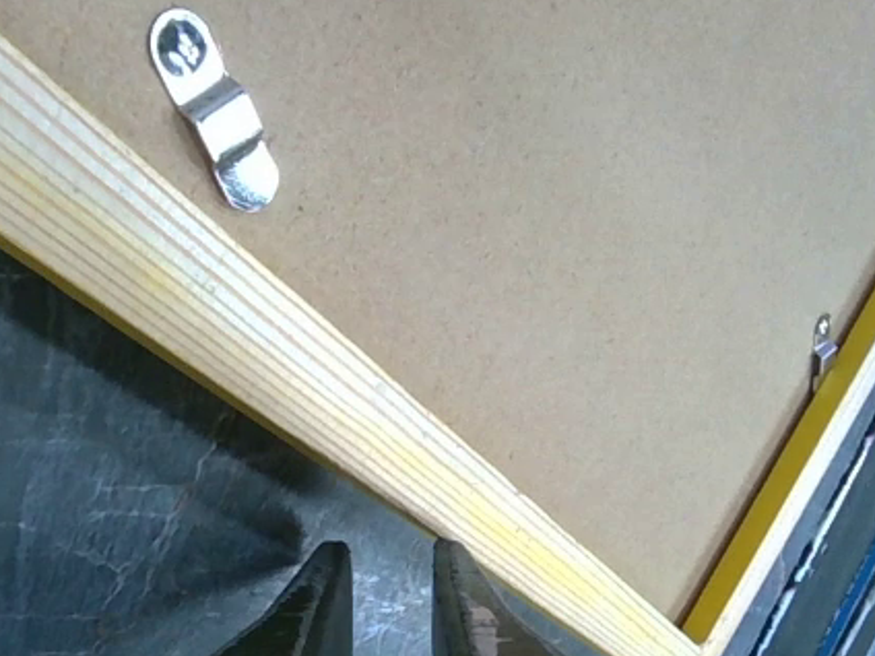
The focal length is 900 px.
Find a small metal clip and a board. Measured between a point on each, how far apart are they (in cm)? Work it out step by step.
Small metal clip: pixel (213, 102), depth ≈ 10.4 cm
Board: pixel (607, 157), depth ≈ 15.7 cm
Difference in the image plane ≈ 5.9 cm
Depth difference = 15.7 - 10.4 = 5.3 cm
Distance = √(difference in the image plane² + depth difference²) = √(5.9² + 5.3²) = 7.9 cm
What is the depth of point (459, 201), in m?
0.137
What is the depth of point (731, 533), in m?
0.240
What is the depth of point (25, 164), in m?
0.084
